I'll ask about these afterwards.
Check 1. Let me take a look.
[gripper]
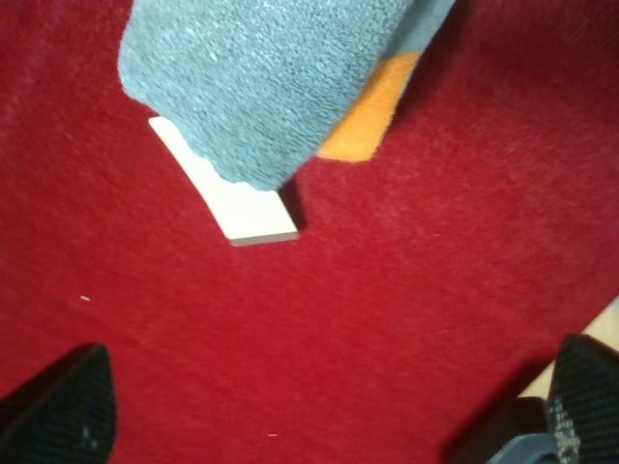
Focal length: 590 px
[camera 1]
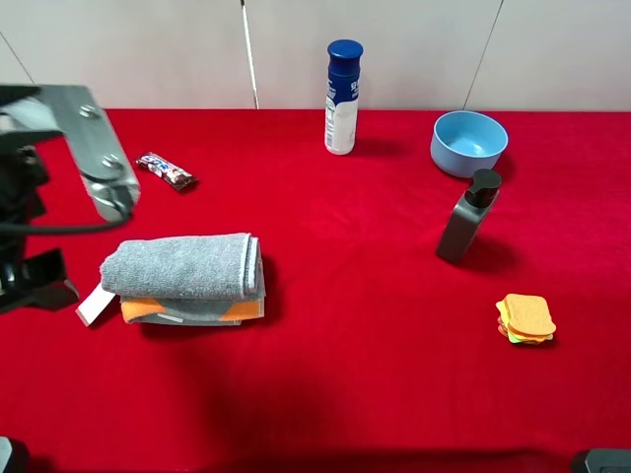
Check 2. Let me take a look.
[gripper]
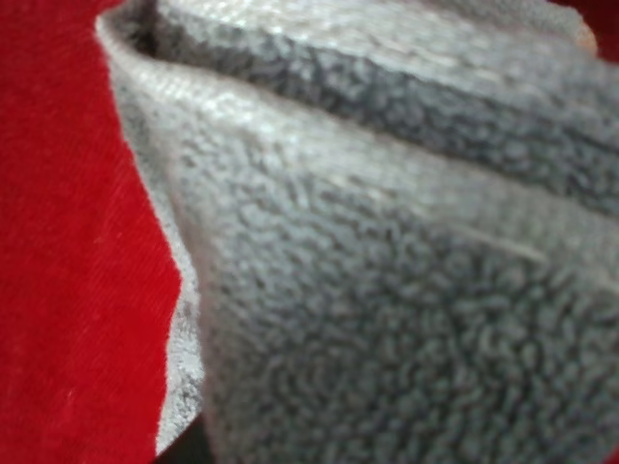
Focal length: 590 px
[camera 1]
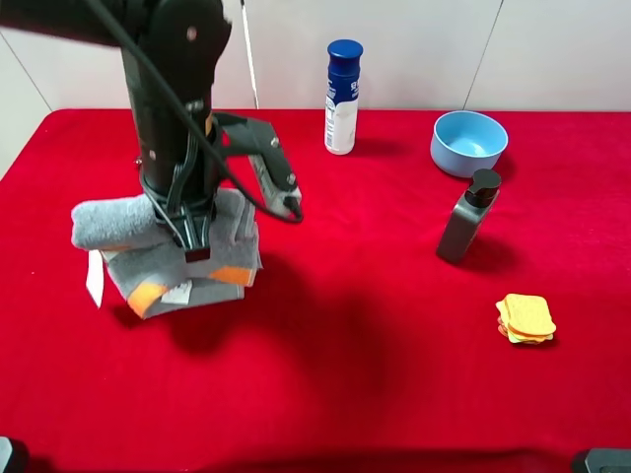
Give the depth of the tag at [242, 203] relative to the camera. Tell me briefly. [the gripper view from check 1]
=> It's about 28.7 cm away.
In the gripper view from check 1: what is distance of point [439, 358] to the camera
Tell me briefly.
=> Close to 32.3 cm.
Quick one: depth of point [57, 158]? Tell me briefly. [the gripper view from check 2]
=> About 25.1 cm from the camera.
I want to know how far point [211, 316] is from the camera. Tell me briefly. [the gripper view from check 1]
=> I'd say 33.6 cm.
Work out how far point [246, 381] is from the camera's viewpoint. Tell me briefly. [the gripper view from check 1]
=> Roughly 35.0 cm.
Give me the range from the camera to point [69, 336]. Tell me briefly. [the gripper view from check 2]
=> Maybe 31.3 cm.
